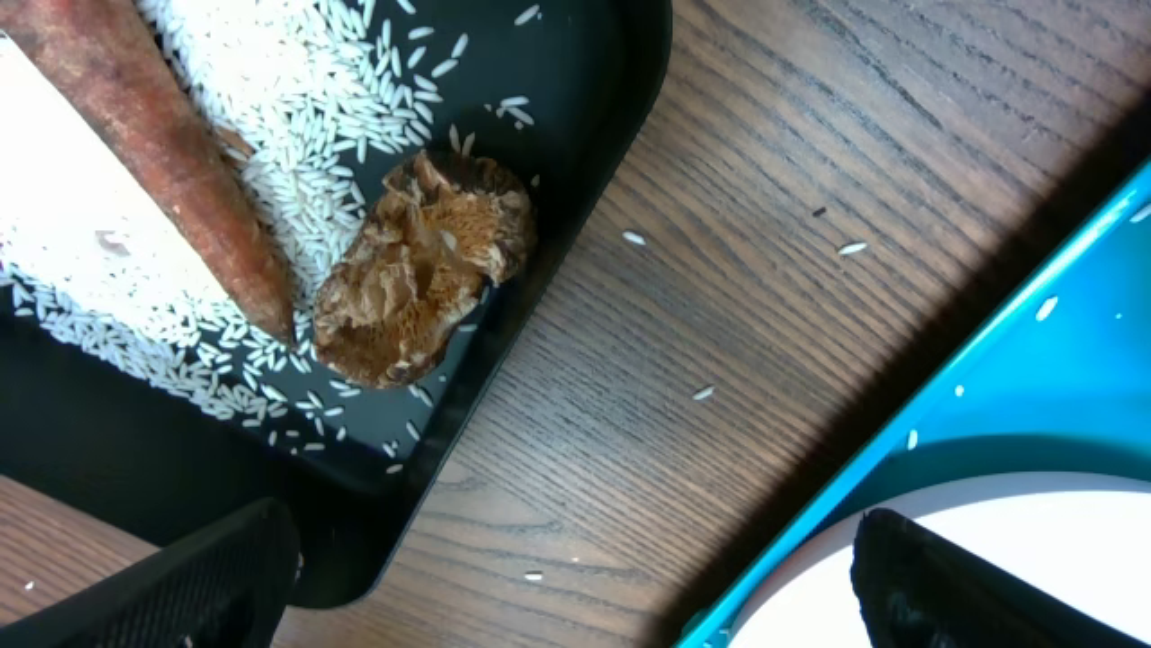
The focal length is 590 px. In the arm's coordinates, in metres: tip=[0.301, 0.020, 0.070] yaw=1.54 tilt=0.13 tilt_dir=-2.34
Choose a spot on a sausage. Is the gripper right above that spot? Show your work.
Sausage: pixel (85, 42)
Spot straight below the gripper: (600, 345)
Offset right in the picture ≈ -0.113 m
Offset up in the picture ≈ 0.076 m
Picture right, in the arm's axes = (cos(yaw), sin(yaw)) = (cos(1.54), sin(1.54)) = (0.031, 1.000)
Picture up, in the arm's axes = (-sin(yaw), cos(yaw)) = (-1.000, 0.031)
Move = offset right * picture right + offset up * picture up = -0.113 * (0.031, 1.000) + 0.076 * (-1.000, 0.031) = (-0.080, -0.111) m
Goal = tip + move = (0.301, 0.020) + (-0.080, -0.111) = (0.221, -0.091) m
Distance to move = sqrt((-0.080)^2 + (-0.111)^2) = 0.137 m
Lined up (within 0.02 m)? 0.137 >= 0.02, so no
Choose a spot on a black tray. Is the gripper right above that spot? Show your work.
Black tray: pixel (114, 447)
Spot straight below the gripper: (600, 345)
Offset right in the picture ≈ -0.143 m
Offset up in the picture ≈ -0.032 m
Picture right, in the arm's axes = (cos(yaw), sin(yaw)) = (cos(1.54), sin(1.54)) = (0.031, 1.000)
Picture up, in the arm's axes = (-sin(yaw), cos(yaw)) = (-1.000, 0.031)
Move = offset right * picture right + offset up * picture up = -0.143 * (0.031, 1.000) + (-0.032) * (-1.000, 0.031) = (0.028, -0.144) m
Goal = tip + move = (0.301, 0.020) + (0.028, -0.144) = (0.329, -0.124) m
Distance to move = sqrt(0.028^2 + (-0.144)^2) = 0.147 m
Lined up (within 0.02 m)? 0.147 >= 0.02, so no
